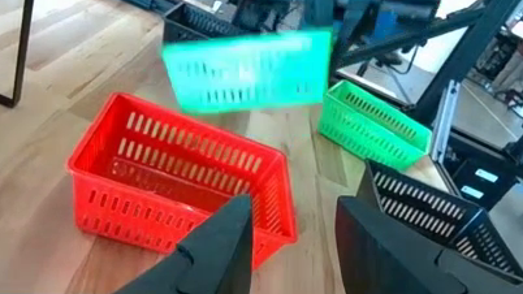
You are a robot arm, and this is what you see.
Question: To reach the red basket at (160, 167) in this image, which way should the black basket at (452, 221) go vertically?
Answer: Up

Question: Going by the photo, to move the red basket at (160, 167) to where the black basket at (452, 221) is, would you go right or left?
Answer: Right

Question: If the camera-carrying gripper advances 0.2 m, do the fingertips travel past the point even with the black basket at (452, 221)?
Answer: No

